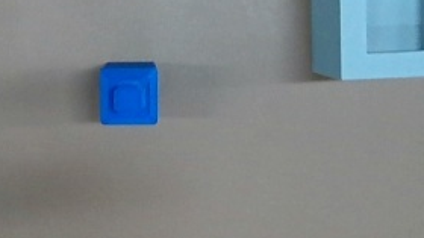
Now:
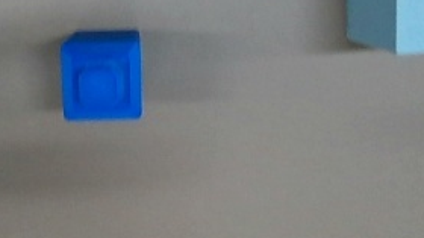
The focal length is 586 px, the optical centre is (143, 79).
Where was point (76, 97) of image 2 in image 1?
[111, 107]
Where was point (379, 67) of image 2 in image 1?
[337, 94]
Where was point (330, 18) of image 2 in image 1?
[300, 56]
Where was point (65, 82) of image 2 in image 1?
[103, 97]
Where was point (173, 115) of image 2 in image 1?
[180, 128]
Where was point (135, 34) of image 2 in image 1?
[153, 64]
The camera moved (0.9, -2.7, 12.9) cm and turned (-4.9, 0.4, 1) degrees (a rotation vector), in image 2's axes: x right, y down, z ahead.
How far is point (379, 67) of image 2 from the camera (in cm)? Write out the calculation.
Same point in image 1: (337, 94)
Lens distortion: small
Without the rotation = (337, 94) rotated by (4.9, -0.4, -1) degrees = (333, 41)
Shift in x = 333 - 379 = -46 px
Pixels from centre = 333 - 143 = 190 px
Depth = (focal length * move right - pixels from centre * move ahead) / shift = (586 * 0.9 - 190 * 12.9) / (-46) = (527.4 - 2451) / (-46) = -1923.6 / (-46) = 41.8 cm
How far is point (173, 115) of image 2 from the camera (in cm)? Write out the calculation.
Same point in image 1: (180, 128)
Lens distortion: small
Without the rotation = (180, 128) rotated by (4.9, -0.4, -1) degrees = (176, 77)
Shift in y = 77 - 115 = -38 px
Pixels from centre = 77 - 79 = -2 px
Depth = (focal length * move down - pixels from centre * move ahead) / shift = (586 * (-2.7) - (-2) * 12.9) / (-38) = (-1582.2 - (-25.8)) / (-38) = -1556.4 / (-38) = 41.0 cm
